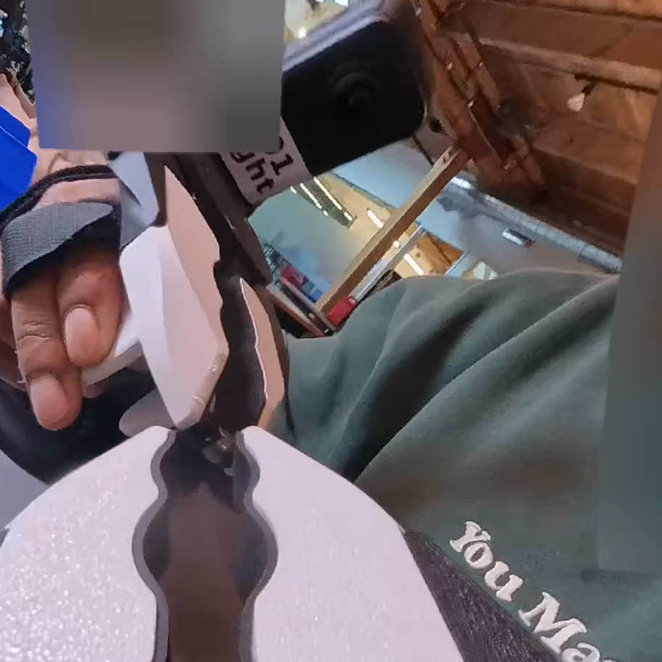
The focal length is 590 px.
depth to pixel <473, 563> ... 26.8 centimetres
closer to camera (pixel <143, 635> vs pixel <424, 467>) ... pixel <143, 635>
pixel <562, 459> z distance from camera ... 29.2 centimetres
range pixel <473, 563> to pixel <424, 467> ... 6.4 centimetres
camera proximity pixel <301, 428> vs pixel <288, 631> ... pixel <288, 631>
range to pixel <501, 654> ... 7.3 centimetres
